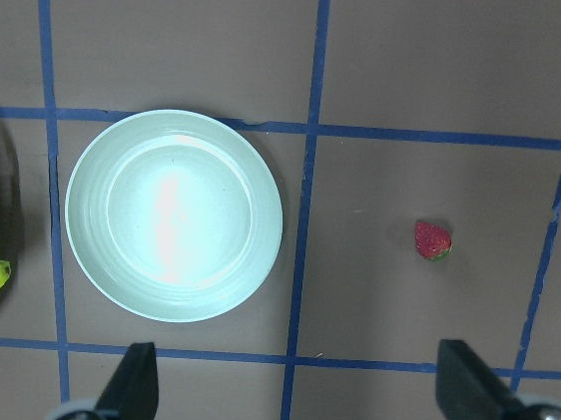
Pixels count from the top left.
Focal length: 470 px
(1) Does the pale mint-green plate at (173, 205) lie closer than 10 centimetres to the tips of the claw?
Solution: No
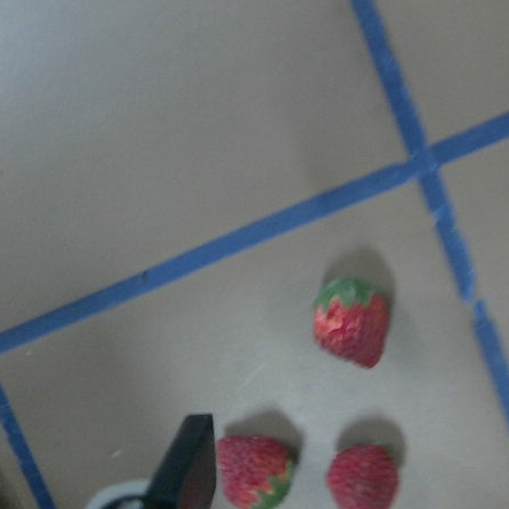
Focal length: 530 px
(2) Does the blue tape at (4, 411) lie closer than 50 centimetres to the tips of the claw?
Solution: Yes
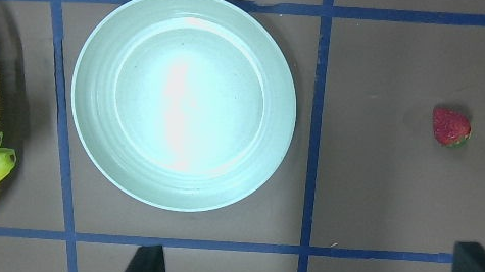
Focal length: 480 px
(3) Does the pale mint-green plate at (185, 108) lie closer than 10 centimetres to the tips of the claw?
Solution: No
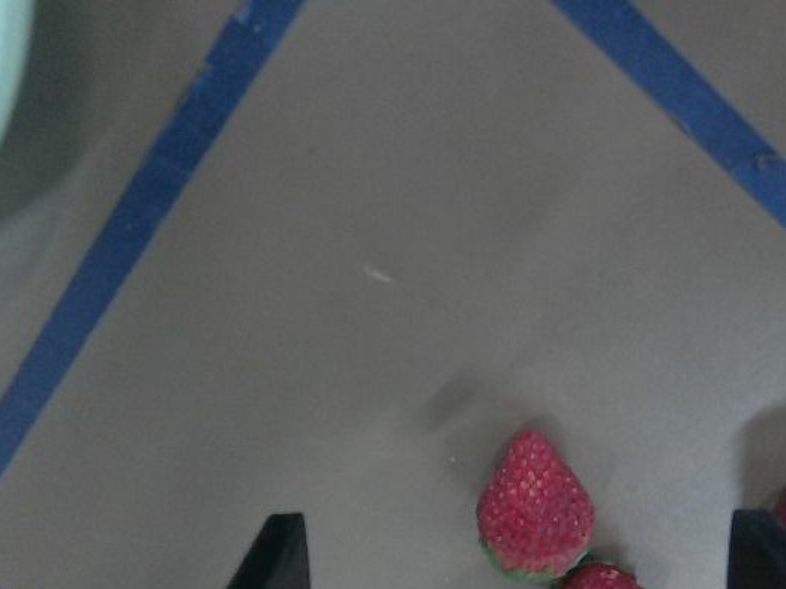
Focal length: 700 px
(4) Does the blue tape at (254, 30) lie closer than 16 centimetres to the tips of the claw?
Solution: Yes
